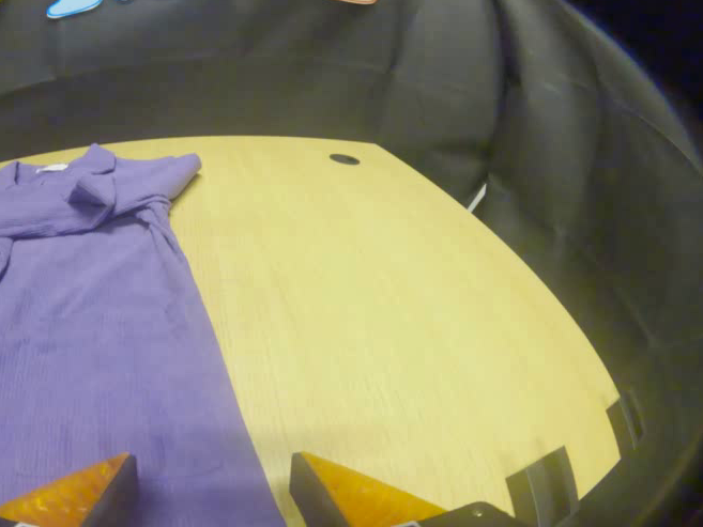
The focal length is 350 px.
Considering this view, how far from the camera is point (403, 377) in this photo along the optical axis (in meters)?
0.239

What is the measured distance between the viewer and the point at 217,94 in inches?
21.88

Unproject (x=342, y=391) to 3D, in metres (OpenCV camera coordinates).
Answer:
(-0.001, 0.094, 0.214)

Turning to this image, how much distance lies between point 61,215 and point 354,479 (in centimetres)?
36.9

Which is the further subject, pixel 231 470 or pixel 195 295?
pixel 195 295

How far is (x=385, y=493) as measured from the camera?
0.103m

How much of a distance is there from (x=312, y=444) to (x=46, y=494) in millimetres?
147

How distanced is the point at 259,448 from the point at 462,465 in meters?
0.140

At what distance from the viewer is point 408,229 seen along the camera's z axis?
43.1 centimetres

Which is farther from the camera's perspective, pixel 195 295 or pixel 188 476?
pixel 195 295

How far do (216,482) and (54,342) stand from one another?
0.509ft

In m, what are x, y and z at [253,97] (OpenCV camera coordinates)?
(-0.157, -0.374, 0.588)

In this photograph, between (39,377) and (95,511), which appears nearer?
(95,511)

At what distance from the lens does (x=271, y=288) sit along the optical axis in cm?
27.9

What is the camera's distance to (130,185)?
0.338 meters

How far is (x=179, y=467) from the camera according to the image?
0.430 feet

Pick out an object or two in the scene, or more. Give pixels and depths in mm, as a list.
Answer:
- table (412,339): 274 mm

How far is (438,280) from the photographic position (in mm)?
354
